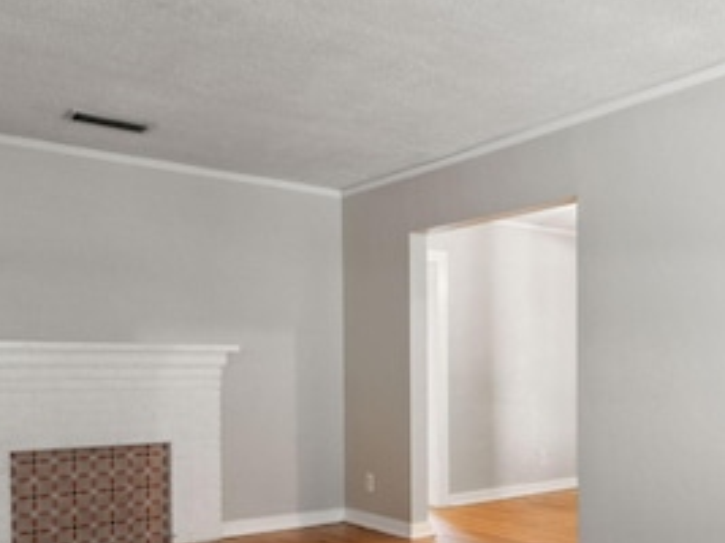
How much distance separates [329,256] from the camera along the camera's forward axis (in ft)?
20.9

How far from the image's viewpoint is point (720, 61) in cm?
348

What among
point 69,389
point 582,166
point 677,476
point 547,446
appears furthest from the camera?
point 547,446

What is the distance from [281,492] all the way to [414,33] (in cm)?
363

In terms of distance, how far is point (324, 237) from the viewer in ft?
20.9

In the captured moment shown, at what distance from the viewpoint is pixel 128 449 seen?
5479 millimetres

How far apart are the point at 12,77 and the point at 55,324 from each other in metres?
1.66

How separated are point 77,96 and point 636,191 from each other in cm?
278

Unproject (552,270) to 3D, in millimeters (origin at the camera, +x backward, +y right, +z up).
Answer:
(-7570, 1785, 16)

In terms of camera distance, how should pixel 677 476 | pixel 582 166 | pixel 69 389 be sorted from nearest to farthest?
pixel 677 476
pixel 582 166
pixel 69 389

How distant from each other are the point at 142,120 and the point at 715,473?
3.54m

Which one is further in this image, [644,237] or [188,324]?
[188,324]

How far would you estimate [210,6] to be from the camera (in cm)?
339

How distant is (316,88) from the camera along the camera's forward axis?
4.21 meters

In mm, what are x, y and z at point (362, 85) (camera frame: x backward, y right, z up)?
(-4122, 36, 858)

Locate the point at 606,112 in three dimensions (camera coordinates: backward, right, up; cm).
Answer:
(-411, 124, 80)

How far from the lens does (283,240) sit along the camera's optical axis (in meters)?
6.21

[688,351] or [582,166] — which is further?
[582,166]

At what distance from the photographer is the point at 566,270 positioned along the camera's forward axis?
303 inches

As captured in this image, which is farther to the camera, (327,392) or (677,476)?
(327,392)

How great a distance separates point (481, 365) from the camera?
7.02 m

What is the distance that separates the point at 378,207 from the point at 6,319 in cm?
237

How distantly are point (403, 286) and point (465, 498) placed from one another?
7.18ft
